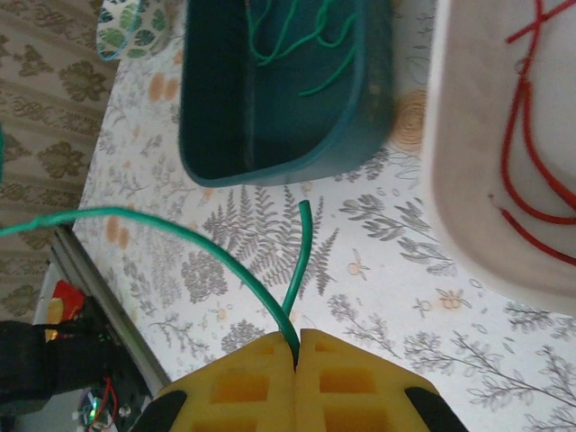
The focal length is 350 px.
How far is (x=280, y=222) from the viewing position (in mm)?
284

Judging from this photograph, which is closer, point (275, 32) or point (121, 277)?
point (275, 32)

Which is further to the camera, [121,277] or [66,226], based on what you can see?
[66,226]

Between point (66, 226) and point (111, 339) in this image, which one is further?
point (66, 226)

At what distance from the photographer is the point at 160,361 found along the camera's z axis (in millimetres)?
374

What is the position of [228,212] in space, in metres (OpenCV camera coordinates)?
(-0.058, -0.003, 0.328)

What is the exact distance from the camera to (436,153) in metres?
0.146

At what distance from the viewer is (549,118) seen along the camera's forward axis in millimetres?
172

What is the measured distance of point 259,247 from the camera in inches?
11.68

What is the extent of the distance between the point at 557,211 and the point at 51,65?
26.55 inches

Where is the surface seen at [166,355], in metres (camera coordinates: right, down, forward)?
(-0.130, 0.148, 0.368)

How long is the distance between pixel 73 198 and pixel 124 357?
0.377m

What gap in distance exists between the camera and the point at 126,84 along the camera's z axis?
0.511 m

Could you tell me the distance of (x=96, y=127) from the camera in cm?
62.6

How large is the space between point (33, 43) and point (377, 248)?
23.71 inches

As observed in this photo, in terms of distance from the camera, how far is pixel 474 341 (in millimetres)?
185

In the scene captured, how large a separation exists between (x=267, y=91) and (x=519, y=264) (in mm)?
231
